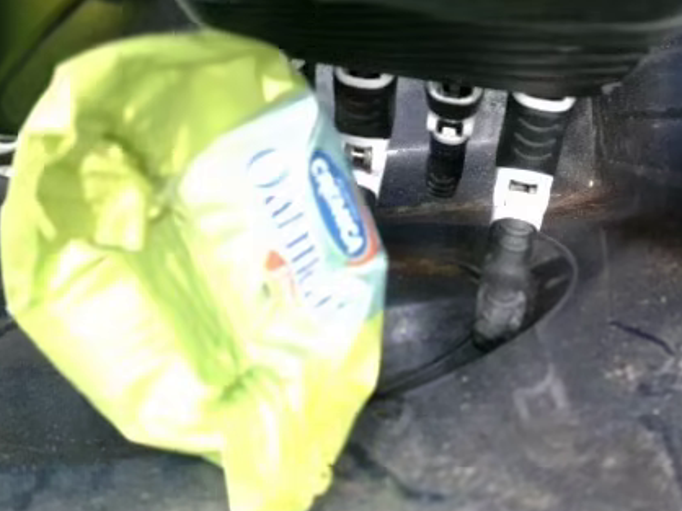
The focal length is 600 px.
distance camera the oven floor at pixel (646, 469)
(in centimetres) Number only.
6.1

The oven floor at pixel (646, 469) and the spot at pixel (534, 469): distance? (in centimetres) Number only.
1.4

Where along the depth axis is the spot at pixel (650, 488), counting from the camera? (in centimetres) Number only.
5.7

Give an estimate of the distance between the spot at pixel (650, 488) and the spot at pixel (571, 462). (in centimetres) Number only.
1.1

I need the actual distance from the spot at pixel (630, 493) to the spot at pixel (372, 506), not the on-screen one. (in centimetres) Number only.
2.9

